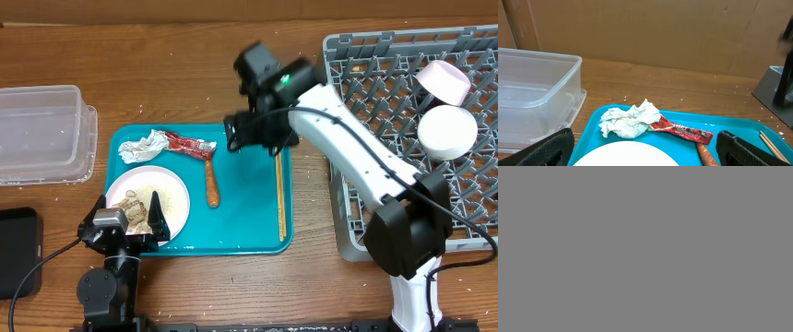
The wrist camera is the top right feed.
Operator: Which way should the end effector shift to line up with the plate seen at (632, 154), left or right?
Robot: From what I can see, left.
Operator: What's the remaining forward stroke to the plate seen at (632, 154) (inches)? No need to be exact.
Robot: Still 4 in.
